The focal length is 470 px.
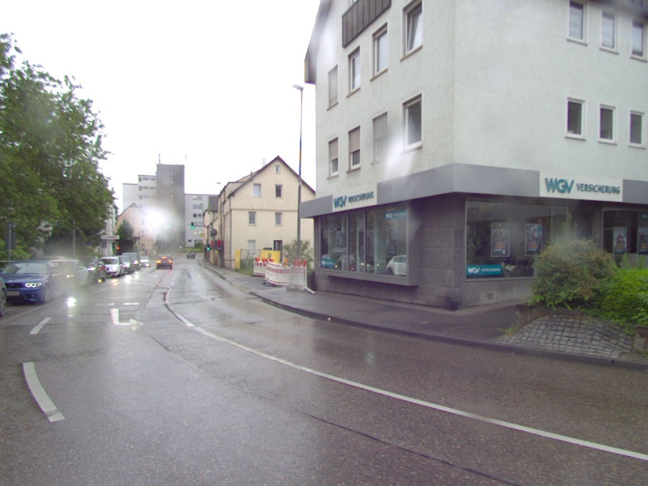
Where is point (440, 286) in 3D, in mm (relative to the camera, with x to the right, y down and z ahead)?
(3106, 1114, 12284)

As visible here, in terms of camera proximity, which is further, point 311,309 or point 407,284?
point 311,309

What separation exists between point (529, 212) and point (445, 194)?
6.89 m

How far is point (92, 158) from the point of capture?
38023 millimetres

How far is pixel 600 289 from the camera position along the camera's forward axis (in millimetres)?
7960

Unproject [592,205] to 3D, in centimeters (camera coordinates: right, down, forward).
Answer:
(822, -111, 1401)

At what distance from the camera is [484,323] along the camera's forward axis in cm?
1002

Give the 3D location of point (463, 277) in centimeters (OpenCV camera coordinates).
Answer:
(361, 86, 1193)

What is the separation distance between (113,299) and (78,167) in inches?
788

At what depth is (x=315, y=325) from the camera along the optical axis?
37.3ft

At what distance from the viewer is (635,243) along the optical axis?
16733mm

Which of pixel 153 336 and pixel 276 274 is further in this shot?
pixel 276 274

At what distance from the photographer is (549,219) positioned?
15784mm

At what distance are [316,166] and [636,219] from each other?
1292 centimetres

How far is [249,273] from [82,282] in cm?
1659

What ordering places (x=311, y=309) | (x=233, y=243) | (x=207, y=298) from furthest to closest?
(x=233, y=243), (x=207, y=298), (x=311, y=309)

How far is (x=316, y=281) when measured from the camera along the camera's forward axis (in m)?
20.3

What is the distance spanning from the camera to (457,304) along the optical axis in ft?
38.7

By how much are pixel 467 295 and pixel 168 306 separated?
32.9ft

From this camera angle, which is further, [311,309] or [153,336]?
[311,309]

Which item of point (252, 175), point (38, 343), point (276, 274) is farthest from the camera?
point (252, 175)

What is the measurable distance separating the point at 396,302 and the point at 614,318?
7283mm

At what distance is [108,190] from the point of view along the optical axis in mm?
39415
